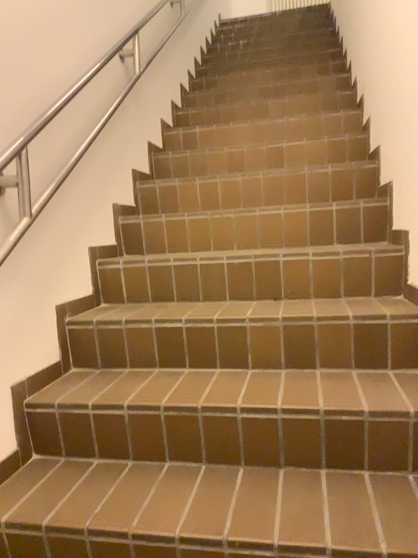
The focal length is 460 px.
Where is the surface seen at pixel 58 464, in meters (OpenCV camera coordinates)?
(-0.43, 0.55, 1.34)

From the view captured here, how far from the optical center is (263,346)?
58.5 inches

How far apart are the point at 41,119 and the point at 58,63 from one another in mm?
273

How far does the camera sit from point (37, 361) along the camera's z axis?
1.45 metres

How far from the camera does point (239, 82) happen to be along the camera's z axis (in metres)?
3.55

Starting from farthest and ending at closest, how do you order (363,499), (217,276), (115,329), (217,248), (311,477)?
1. (217,248)
2. (217,276)
3. (115,329)
4. (311,477)
5. (363,499)

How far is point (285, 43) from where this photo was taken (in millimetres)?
4176

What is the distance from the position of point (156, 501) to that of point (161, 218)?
1.28 metres

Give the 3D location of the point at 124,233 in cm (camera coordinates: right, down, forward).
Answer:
(-38, -18, 210)

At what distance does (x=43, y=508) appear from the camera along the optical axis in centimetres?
115

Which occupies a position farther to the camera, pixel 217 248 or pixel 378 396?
pixel 217 248

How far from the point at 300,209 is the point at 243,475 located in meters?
1.22

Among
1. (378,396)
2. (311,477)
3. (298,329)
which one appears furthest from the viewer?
(298,329)

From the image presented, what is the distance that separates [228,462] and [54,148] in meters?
1.17

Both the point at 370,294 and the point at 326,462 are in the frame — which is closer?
the point at 326,462

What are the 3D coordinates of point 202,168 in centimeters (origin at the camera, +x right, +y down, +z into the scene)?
(-3, -57, 250)

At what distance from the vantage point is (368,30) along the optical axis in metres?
2.18

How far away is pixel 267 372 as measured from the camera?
1.47 metres

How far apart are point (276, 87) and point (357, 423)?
2.78 m

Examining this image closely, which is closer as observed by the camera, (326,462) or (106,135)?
(326,462)

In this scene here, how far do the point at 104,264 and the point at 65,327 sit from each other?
13.9 inches

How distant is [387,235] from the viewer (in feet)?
6.08

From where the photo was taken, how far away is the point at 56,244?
1.61 m
